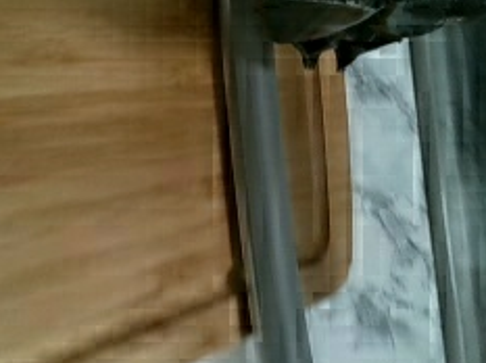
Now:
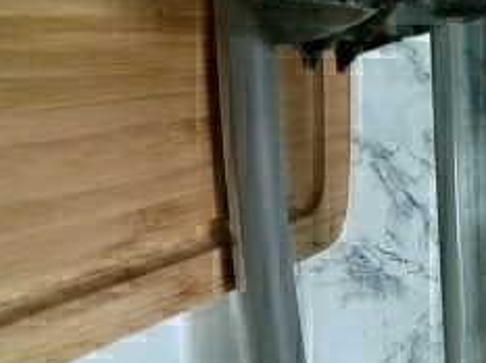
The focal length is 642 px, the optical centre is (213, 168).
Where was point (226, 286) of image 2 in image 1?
[243, 336]
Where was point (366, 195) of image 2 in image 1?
[368, 243]
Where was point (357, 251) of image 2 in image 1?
[365, 298]
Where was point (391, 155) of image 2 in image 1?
[391, 203]
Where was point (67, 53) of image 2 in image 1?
[102, 123]
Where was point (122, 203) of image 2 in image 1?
[151, 257]
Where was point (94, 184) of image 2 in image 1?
[127, 241]
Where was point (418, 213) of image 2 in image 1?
[420, 259]
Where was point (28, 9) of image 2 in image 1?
[69, 86]
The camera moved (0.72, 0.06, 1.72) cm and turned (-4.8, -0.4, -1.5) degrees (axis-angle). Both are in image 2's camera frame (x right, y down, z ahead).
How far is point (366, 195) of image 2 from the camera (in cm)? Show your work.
Match in image 1: (368, 243)
Lens distortion: small
With the camera's turn undone = (368, 243) rotated by (4.8, 0.4, 1.5) degrees = (370, 193)
Disparity in x = 370 - 366 = 4 px, too small to triangulate
Estimated depth ≈ 27.9 cm
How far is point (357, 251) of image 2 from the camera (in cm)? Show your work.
Match in image 1: (365, 298)
Lens distortion: small
With the camera's turn undone = (365, 298) rotated by (4.8, 0.4, 1.5) degrees = (365, 247)
Disparity in x = 365 - 357 = 8 px, too small to triangulate
Estimated depth ≈ 27.5 cm
